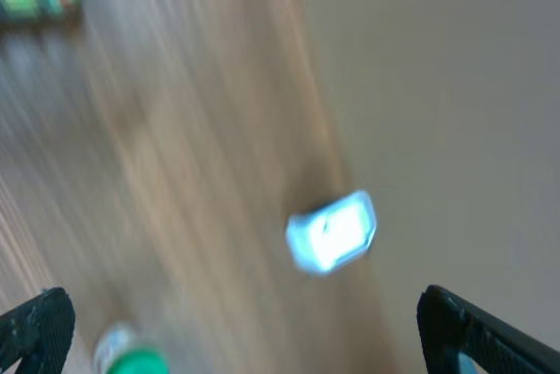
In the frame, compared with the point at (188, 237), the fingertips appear lower.
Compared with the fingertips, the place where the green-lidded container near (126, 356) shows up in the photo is lower.
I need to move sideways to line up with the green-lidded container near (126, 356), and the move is 133 millimeters left.
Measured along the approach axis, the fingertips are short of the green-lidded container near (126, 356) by 174 millimeters.
